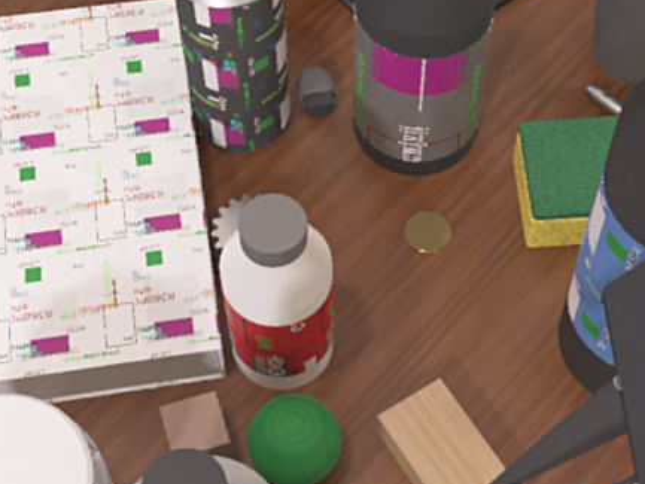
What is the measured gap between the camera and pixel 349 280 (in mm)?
751

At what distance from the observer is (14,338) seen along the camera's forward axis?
0.699m

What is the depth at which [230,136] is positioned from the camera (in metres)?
0.772

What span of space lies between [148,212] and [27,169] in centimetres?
6.8

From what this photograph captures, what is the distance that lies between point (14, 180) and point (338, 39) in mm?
205

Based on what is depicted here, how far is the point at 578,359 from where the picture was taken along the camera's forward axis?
0.705 meters

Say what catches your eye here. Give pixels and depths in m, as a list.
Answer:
- plug (604,100): 0.794 m
- can (233,34): 0.694 m

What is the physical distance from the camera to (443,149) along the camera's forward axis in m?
0.763

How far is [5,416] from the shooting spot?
0.594m

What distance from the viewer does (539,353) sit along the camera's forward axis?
0.728 m

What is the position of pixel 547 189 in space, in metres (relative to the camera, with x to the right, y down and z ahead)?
(0.116, -0.027, 0.735)

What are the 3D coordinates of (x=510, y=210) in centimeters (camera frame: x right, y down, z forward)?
(10.1, -1.7, 77.0)

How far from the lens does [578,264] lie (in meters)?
0.666
